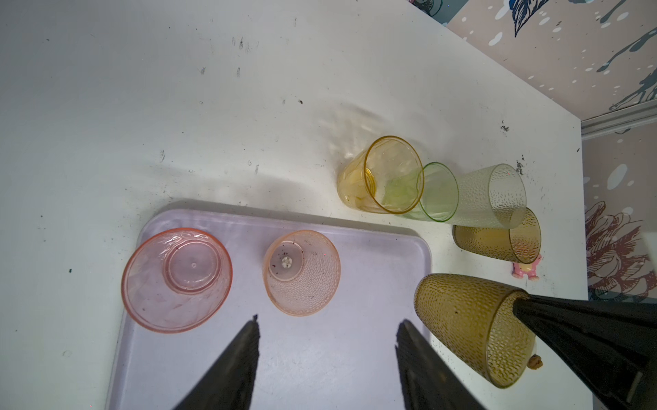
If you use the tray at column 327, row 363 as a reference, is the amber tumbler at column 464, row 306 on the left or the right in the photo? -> Right.
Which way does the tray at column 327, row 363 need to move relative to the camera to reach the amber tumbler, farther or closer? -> Closer.
